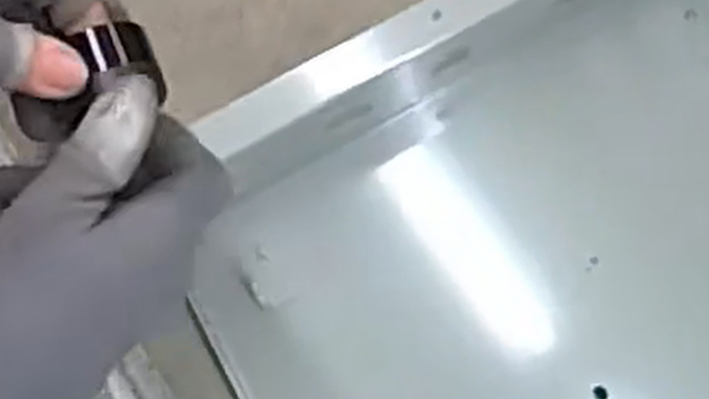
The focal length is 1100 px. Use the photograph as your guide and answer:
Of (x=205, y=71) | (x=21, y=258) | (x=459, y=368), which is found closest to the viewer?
(x=21, y=258)

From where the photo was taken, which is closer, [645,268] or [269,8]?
[645,268]

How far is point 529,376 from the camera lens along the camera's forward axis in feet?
1.70

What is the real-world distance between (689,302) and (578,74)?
125 millimetres

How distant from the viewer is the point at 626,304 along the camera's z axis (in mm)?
521

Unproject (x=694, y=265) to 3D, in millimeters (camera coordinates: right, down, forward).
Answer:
(164, 32, 523)

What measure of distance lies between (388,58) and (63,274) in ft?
0.62

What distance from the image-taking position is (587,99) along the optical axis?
0.54 metres

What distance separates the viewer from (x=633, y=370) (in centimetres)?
51.4

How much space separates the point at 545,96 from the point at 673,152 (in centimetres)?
6.9

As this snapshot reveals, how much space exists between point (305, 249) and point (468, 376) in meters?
0.10

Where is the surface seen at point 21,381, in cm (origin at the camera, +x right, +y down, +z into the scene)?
(-10.8, 5.9, 36.6)

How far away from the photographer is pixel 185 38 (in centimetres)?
58.2

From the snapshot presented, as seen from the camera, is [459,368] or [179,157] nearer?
[179,157]

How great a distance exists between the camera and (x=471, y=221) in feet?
1.75

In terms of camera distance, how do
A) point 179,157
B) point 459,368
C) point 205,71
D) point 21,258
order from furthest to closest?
point 205,71 → point 459,368 → point 179,157 → point 21,258

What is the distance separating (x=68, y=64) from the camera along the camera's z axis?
395mm

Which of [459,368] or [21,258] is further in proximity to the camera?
[459,368]

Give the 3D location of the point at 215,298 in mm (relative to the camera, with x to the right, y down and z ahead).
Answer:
(-67, 48, 536)

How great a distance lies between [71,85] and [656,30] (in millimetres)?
295

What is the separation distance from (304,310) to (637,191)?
17.3 centimetres

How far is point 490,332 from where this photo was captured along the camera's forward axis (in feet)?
1.72

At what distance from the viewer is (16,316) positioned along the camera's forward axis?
365 millimetres
